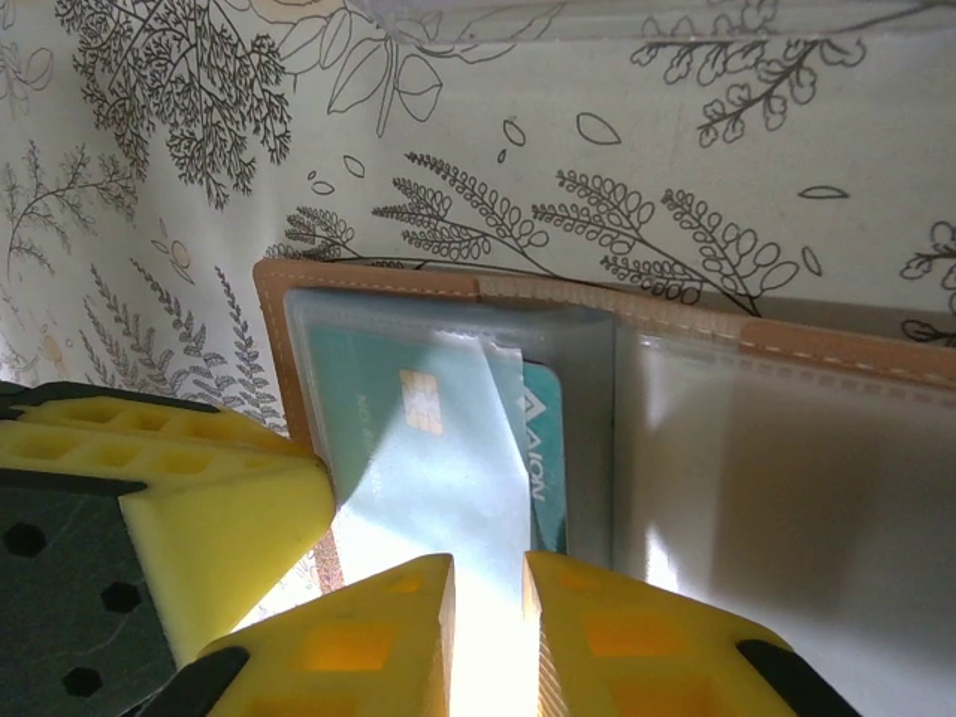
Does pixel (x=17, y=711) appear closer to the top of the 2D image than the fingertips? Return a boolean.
False

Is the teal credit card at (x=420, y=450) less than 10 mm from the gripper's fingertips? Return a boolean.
False

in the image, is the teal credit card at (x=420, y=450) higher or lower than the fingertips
Higher

